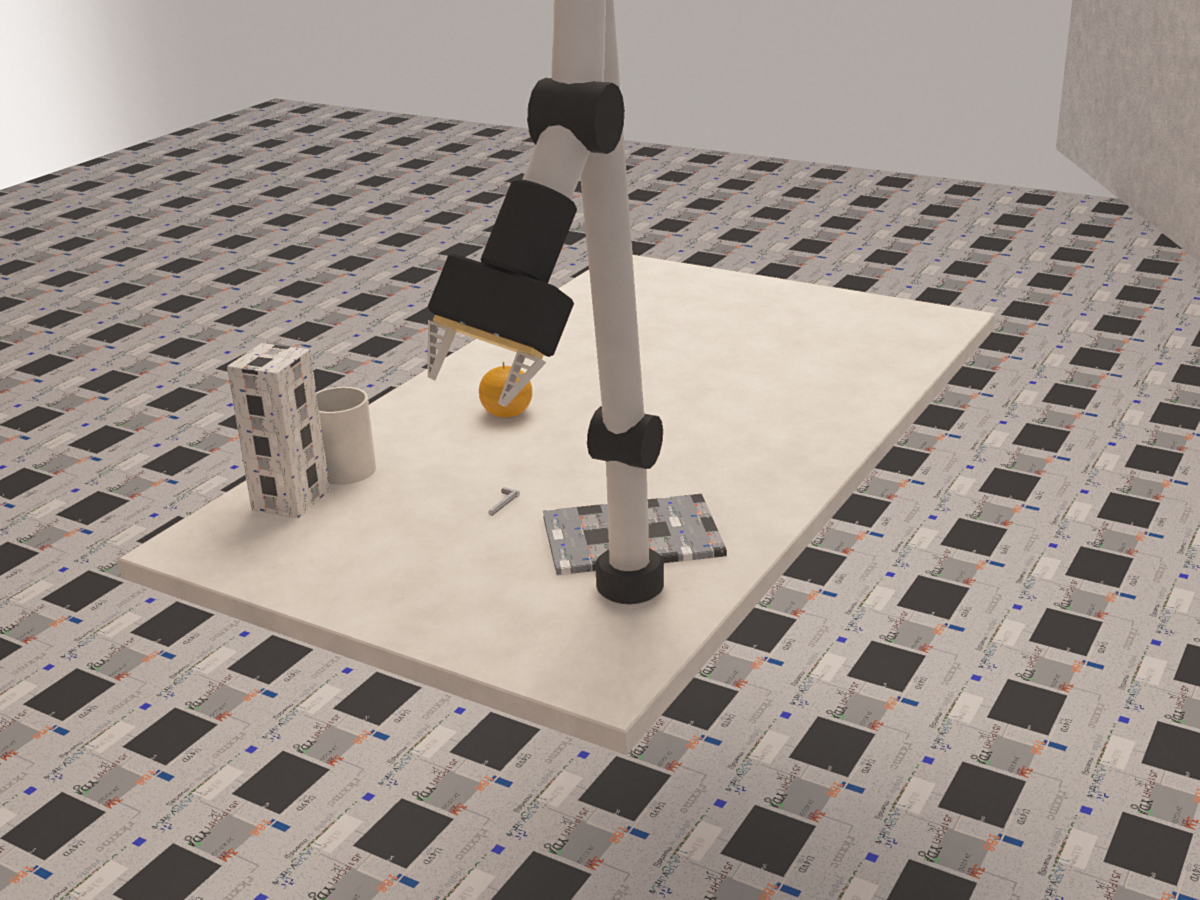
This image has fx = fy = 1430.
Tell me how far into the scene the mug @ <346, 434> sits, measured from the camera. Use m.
about 1.79 meters
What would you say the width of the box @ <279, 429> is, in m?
about 0.10 meters
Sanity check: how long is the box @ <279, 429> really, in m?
about 0.21 meters
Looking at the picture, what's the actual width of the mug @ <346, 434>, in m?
about 0.06 meters
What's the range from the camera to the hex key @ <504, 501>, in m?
about 1.75 meters
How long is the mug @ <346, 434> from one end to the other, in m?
about 0.13 meters
